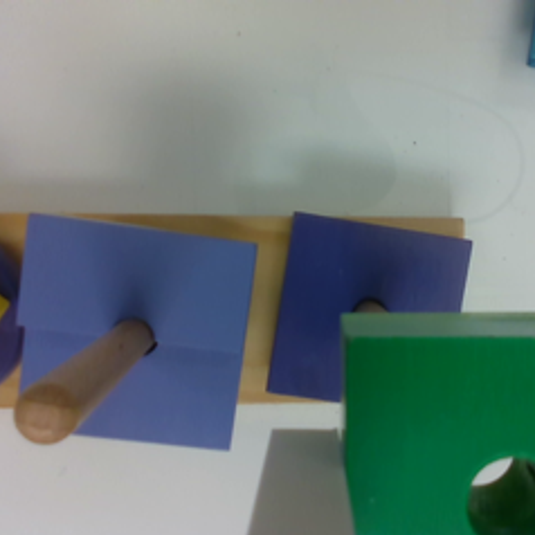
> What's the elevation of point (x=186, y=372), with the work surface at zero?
8.1 centimeters
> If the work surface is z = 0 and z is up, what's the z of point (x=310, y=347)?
3.6 centimeters
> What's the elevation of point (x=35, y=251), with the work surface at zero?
8.9 centimeters
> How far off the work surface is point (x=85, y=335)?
8.9 centimeters
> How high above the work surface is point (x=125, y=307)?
8.9 centimeters
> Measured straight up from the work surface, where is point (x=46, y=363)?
8.6 centimeters
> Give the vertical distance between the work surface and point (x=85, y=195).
0.0 centimeters
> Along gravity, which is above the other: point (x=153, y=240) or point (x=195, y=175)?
Point (x=153, y=240)
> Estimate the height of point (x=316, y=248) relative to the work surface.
3.6 centimeters
